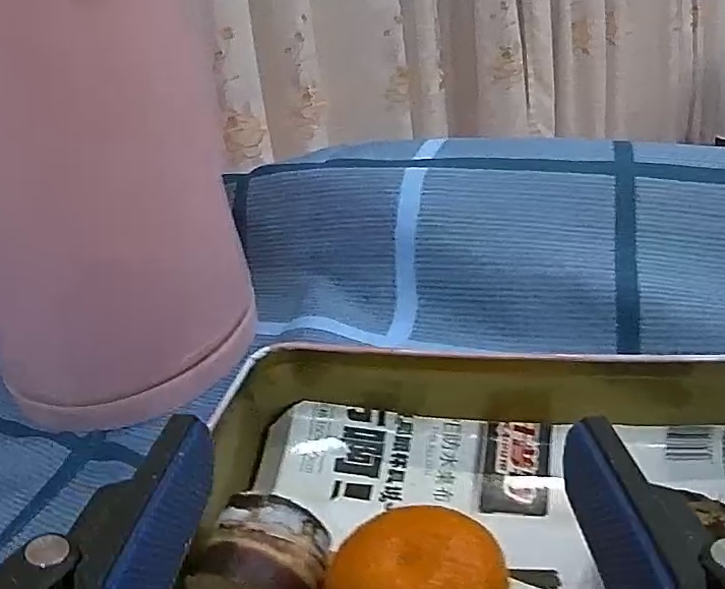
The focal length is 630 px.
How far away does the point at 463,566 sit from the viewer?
0.14 m

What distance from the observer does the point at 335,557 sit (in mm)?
152

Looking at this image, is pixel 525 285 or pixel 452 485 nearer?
pixel 452 485

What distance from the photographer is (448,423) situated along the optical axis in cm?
21.7

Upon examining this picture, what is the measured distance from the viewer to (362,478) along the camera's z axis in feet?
0.69

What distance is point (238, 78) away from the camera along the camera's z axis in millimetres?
918

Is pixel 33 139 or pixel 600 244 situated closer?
pixel 33 139

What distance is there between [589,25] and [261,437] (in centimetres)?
160.6

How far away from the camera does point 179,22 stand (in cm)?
24.1

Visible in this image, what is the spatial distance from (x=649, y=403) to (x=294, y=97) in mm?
951

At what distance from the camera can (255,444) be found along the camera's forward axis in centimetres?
21.5

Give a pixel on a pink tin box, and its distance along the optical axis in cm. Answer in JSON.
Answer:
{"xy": [542, 376], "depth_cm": 19.8}

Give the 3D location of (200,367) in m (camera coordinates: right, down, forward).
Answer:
(-0.071, 0.032, 0.267)

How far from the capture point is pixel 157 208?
0.24 metres

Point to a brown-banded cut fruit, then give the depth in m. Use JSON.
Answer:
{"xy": [257, 565], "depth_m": 0.149}

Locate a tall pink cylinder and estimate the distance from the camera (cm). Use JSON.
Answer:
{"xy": [64, 193], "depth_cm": 21.2}

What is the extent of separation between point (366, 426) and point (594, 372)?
0.08 metres

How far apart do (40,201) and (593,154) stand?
0.834ft

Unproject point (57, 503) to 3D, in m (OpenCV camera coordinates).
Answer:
(-0.119, 0.082, 0.214)

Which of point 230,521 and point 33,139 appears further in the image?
point 33,139
